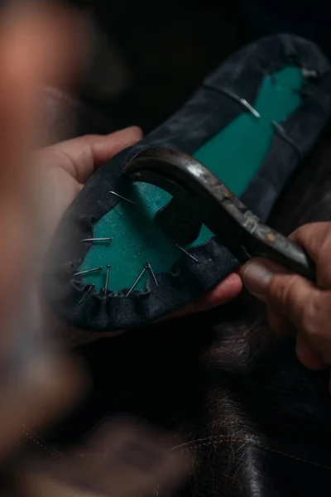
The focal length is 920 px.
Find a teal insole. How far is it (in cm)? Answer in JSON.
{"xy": [148, 198], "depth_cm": 59.8}
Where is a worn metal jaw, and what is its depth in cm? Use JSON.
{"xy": [212, 210], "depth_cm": 53.0}
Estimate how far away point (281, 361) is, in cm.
61.0
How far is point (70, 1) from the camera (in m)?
0.786
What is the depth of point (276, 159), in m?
0.700
